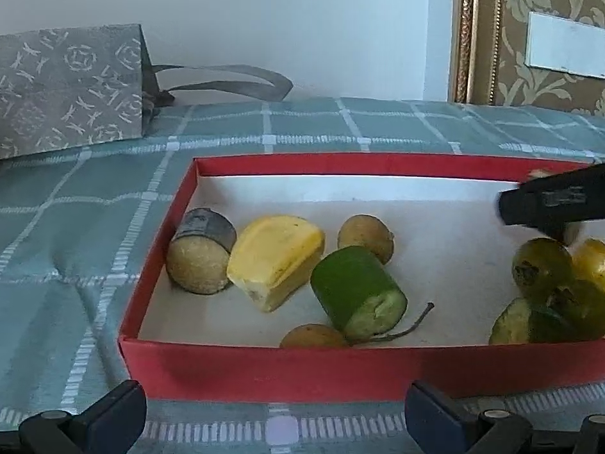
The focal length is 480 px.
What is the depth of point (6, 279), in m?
0.27
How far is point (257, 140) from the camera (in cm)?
43.8
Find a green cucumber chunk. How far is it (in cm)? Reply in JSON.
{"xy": [361, 298], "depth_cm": 20.0}
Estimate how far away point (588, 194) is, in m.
0.14
